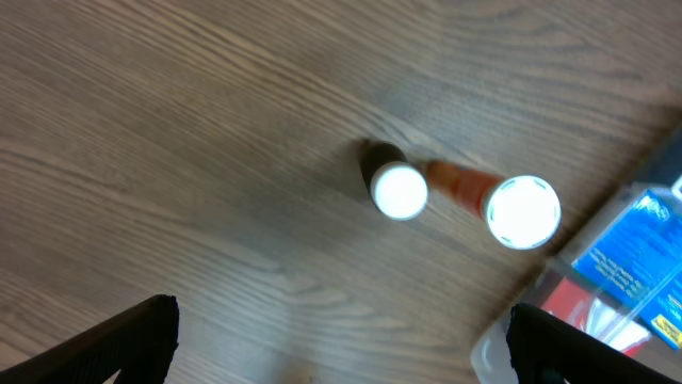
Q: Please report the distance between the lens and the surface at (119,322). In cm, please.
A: 7.4 cm.
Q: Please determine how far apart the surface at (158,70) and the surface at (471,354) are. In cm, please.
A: 37.9 cm.
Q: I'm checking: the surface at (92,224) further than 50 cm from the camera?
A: No.
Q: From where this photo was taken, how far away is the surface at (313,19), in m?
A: 0.279 m.
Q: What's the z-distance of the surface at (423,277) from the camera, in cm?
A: 31.5 cm.
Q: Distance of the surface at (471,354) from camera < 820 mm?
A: Yes.
